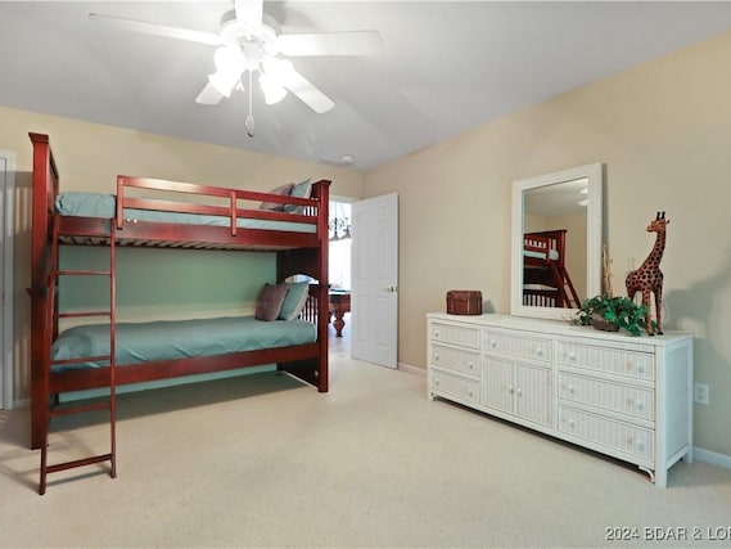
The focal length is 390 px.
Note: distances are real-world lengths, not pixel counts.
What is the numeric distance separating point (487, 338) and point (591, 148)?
5.14ft

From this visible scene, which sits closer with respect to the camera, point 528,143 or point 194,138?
point 528,143

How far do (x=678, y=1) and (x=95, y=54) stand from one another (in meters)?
3.31

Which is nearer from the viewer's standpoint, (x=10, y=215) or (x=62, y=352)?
(x=62, y=352)

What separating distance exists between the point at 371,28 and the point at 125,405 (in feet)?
11.0

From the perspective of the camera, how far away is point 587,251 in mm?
2714

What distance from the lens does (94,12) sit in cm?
207

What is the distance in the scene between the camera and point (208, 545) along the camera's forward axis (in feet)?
5.07

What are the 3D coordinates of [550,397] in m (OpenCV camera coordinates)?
(1.18, 0.78, 2.43)

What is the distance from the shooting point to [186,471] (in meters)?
2.13

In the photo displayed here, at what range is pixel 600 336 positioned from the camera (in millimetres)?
2176

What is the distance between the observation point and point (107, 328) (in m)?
3.08

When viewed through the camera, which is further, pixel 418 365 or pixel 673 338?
pixel 418 365

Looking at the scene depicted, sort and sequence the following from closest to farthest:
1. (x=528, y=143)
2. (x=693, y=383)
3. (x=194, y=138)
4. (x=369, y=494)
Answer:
(x=369, y=494) → (x=693, y=383) → (x=528, y=143) → (x=194, y=138)

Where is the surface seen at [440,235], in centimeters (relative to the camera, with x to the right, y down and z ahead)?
(78, -40, 399)

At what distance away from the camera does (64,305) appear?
3.41m

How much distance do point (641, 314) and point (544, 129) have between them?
167 centimetres

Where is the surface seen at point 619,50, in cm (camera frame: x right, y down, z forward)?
(157, -138, 234)

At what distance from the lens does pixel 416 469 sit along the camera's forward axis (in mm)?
2095

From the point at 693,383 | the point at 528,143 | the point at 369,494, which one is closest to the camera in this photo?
the point at 369,494

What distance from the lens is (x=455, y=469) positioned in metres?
2.09

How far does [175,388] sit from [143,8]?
306 centimetres

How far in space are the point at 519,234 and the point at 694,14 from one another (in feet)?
5.37
